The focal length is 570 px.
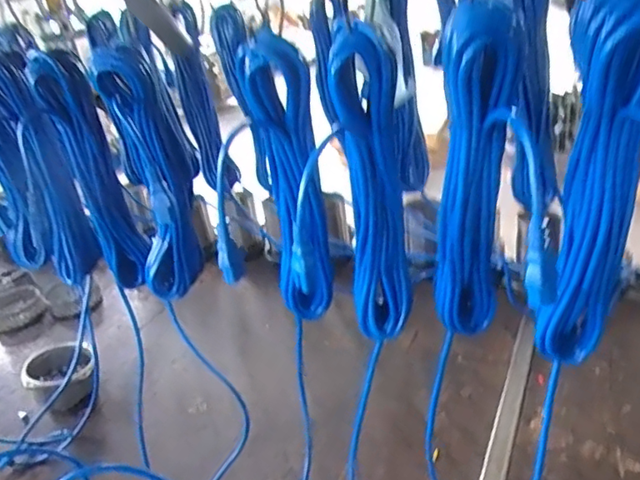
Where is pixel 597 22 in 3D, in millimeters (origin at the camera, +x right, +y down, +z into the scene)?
(200, -157, 409)

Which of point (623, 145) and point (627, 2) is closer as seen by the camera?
point (627, 2)

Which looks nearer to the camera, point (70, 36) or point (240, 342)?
point (70, 36)

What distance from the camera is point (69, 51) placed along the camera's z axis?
680mm

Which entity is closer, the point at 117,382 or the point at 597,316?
the point at 597,316

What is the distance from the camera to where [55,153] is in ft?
2.480

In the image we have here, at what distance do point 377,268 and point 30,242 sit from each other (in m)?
0.538

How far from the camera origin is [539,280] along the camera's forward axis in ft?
1.375

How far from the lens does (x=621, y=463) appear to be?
0.839 m

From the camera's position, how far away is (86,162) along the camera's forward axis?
76.8cm

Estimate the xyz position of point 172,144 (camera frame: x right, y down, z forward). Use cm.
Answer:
(-19.4, -12.6, 74.8)

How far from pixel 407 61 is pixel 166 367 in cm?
79.3

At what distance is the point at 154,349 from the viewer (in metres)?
1.221

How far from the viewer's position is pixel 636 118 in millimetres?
442

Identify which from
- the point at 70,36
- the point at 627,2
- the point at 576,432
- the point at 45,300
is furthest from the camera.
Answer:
the point at 45,300

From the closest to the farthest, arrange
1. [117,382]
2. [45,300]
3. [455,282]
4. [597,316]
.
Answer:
[597,316]
[455,282]
[117,382]
[45,300]

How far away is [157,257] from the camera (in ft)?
2.525

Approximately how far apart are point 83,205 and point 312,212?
0.384m

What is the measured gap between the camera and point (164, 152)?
72.9 centimetres

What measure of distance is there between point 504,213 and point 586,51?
83.4 cm

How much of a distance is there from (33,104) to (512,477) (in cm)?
83.7

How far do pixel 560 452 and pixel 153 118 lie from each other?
76.8 cm

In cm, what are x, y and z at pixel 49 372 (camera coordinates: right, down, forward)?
(-56.0, 27.3, 117.2)
